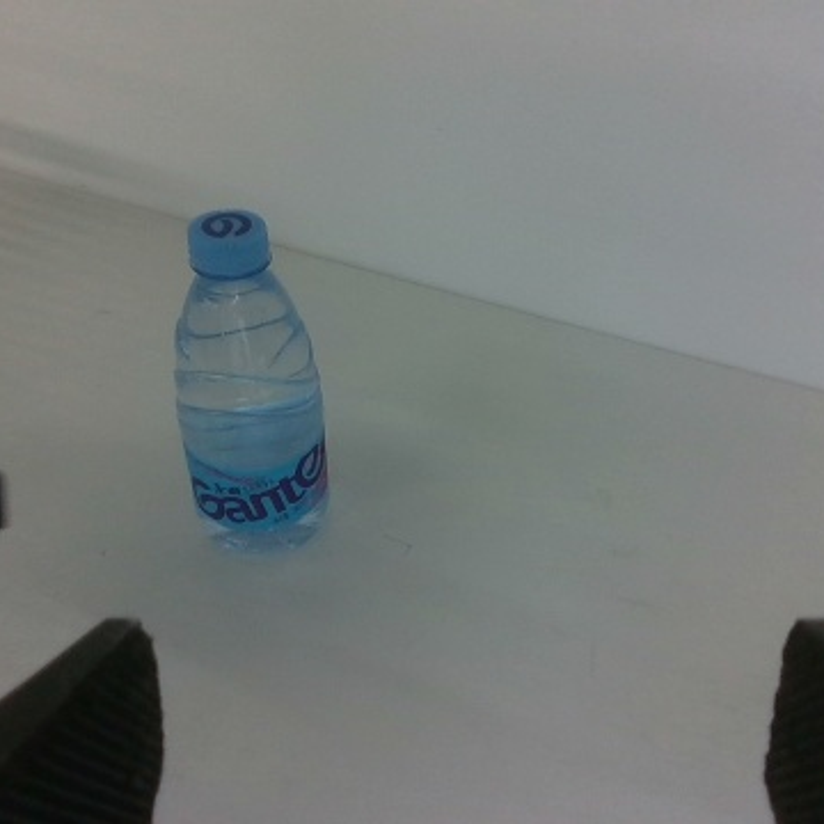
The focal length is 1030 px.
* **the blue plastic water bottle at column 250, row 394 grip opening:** 0.058 m
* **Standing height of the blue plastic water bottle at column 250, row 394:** 0.171 m
